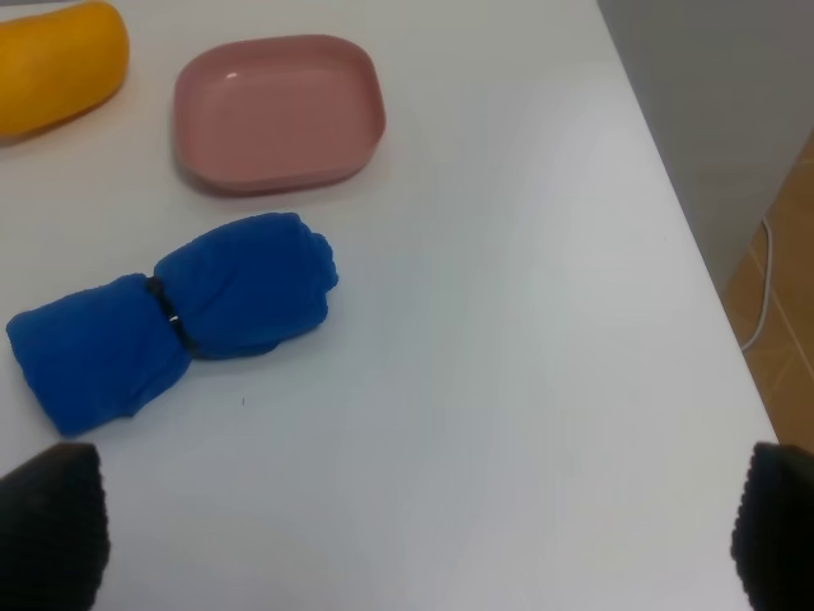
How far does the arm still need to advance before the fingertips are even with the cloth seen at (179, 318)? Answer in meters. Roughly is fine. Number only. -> 0.26
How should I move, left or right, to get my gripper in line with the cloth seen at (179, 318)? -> left
